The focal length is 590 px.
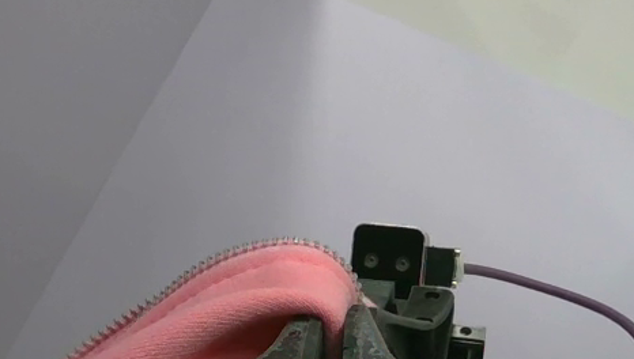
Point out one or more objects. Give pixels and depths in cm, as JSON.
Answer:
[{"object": "jacket", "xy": [211, 327], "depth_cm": 13.1}]

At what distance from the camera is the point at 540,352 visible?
73.7 centimetres

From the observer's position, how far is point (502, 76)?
0.87m

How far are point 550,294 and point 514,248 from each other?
0.08 meters

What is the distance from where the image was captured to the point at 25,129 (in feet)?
2.60

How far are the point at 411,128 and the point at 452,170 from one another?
0.09 m

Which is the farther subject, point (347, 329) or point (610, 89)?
point (610, 89)

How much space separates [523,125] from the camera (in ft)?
2.75

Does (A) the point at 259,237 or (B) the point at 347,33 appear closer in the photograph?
(A) the point at 259,237

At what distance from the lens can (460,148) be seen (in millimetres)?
846

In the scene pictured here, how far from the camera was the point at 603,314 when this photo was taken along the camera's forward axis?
28.93 inches

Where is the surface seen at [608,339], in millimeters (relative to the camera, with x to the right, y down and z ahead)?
(384, 209, 725)

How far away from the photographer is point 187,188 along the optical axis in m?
0.92

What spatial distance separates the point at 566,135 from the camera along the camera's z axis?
0.82 meters

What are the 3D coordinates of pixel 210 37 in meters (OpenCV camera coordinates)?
(-0.169, -0.226, 0.992)

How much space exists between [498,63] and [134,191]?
23.13 inches

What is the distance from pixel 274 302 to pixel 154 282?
0.79 meters

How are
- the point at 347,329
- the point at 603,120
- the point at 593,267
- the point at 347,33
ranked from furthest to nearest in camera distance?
the point at 347,33 > the point at 603,120 > the point at 593,267 > the point at 347,329
